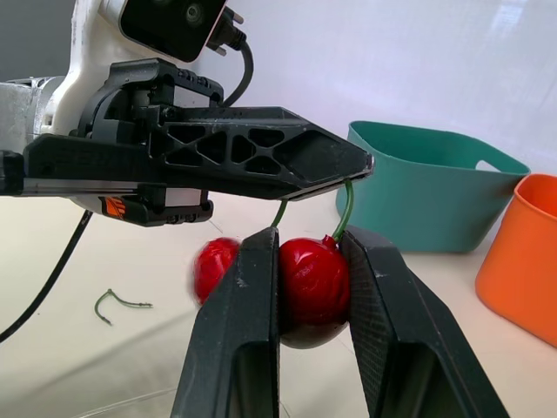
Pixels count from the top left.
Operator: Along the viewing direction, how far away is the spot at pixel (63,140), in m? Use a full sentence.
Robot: From where the picture was taken, the spot at pixel (63,140) is about 0.093 m away.
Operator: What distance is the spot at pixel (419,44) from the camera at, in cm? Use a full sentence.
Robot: The distance between the lens and the spot at pixel (419,44) is 69.8 cm.
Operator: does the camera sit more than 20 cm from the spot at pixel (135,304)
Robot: yes
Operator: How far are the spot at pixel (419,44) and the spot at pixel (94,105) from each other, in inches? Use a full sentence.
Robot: The spot at pixel (94,105) lies at a distance from the spot at pixel (419,44) of about 29.3 in.
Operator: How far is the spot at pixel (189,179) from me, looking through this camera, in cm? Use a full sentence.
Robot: In this image, the depth of the spot at pixel (189,179) is roughly 11.7 cm.
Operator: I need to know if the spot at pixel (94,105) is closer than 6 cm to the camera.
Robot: no
